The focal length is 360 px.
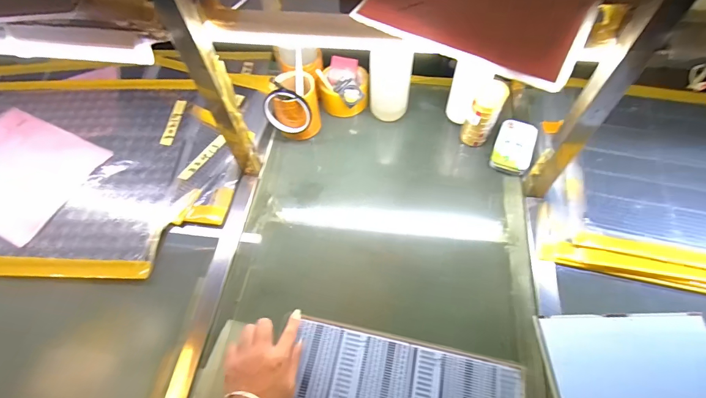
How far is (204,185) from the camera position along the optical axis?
0.635 meters

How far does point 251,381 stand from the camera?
0.423 metres

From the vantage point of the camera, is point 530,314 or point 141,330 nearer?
point 530,314

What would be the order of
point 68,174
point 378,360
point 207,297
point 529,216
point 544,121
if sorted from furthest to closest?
point 68,174, point 544,121, point 529,216, point 207,297, point 378,360

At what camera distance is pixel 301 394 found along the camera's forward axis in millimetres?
468

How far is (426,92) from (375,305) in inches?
17.06

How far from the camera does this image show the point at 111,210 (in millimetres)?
604

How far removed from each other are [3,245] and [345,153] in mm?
612

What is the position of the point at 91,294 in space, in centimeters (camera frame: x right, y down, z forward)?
(-40.8, 14.9, 55.8)

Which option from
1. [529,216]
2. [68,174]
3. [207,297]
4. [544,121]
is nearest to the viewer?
[207,297]

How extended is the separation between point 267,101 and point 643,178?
0.646m

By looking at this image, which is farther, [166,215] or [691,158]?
[691,158]

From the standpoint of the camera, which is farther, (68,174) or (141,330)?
(68,174)

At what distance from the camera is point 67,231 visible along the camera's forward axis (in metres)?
0.586

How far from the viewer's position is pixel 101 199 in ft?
2.002

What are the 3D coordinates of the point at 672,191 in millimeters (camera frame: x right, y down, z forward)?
(520, -12, 583)

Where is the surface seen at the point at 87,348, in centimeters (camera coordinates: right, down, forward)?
(-40.9, 23.1, 55.2)

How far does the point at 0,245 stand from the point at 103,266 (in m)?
0.201

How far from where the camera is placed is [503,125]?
0.664m

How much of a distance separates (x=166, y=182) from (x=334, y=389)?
447 mm

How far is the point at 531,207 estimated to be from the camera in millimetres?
603

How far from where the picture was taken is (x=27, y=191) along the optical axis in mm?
715

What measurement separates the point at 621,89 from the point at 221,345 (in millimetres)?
602
